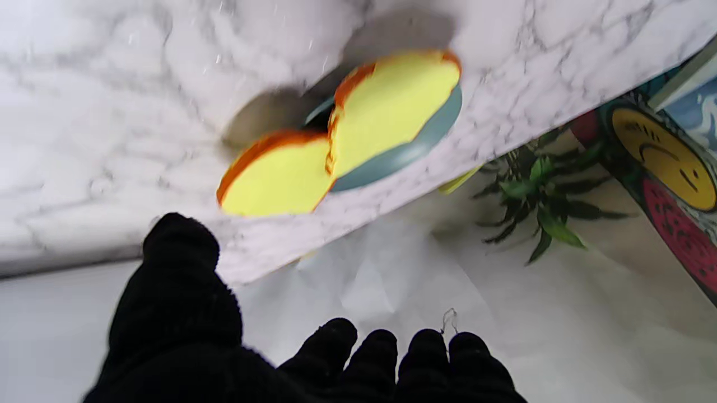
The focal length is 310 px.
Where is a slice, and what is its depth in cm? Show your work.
Position in the image: (277, 181)
Endpoints: (223, 176), (326, 168)
Size in pixels = √((326 − 223)² + (176 − 168)²) = 103 px
Physical size ≈ 9.0 cm
Depth = focal length × physical size ÷ size in pixels = 310 × 9.0 ÷ 103 = 27.1 cm
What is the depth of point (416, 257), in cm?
85.5
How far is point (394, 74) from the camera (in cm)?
19.6
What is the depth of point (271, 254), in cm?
56.6
